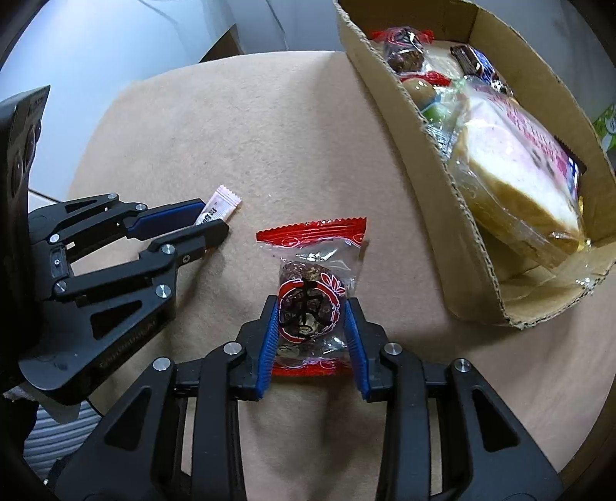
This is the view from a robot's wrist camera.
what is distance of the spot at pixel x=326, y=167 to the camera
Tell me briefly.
Depth: 14.8 cm.

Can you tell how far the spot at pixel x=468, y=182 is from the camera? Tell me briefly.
It's about 8.3 cm away.

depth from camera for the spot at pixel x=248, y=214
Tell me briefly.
About 15.0 cm from the camera.

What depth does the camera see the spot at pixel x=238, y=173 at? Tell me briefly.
Its depth is about 15.8 cm.

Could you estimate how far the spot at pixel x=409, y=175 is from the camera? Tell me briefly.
The camera is 13.2 cm from the spot at pixel x=409, y=175.

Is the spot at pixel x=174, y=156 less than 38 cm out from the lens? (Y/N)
Y.

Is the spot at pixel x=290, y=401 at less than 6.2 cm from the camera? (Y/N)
N.

